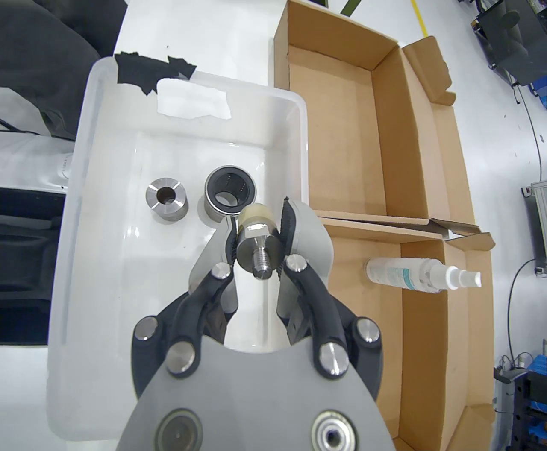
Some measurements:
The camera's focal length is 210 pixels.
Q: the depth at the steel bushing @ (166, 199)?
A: Approximately 21.6 cm.
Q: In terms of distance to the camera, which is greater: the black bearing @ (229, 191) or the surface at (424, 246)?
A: The surface at (424, 246) is more distant.
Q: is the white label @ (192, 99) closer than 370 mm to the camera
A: Yes
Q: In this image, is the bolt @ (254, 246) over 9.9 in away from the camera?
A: No
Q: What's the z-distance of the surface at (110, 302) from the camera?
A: 21.7 cm from the camera.
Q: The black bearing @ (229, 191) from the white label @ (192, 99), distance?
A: About 10.3 cm.
